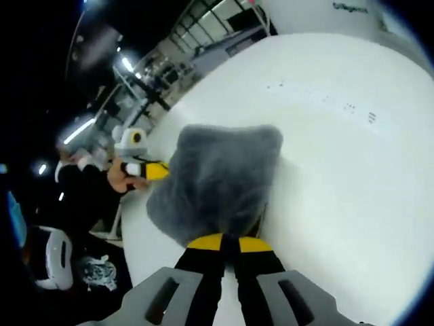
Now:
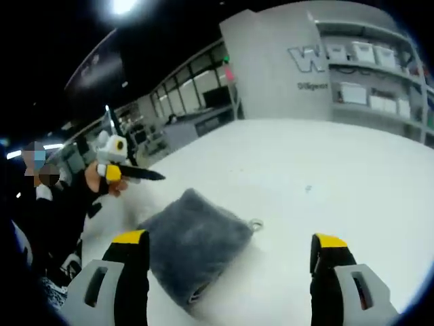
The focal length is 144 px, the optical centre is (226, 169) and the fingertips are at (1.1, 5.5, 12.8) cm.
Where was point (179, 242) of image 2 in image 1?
[197, 187]
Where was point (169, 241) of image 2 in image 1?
[185, 190]
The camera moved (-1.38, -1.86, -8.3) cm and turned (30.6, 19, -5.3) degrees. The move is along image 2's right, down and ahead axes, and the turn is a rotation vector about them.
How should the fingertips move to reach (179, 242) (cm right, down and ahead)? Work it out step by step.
In image 1: (197, 187)
Lens distortion: too large to triangulate
Depth by eye: about 17.5 cm
Right of the camera: about -6.7 cm
Down from the camera: about 10.3 cm
From the fingertips = (right, down, depth) - fingertips = (-6.7, 10.3, 17.5) - (1.1, 5.5, 12.8) = (-7.8, 4.8, 4.7) cm
Between the fingers? no
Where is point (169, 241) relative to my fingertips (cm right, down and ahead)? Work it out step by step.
In image 1: (185, 190)
Lens distortion: too large to triangulate
Depth by eye: about 17.6 cm
Right of the camera: about -8.2 cm
Down from the camera: about 10.4 cm
From the fingertips = (right, down, depth) - fingertips = (-8.2, 10.4, 17.6) - (1.1, 5.5, 12.8) = (-9.3, 4.9, 4.8) cm
Between the fingers? no
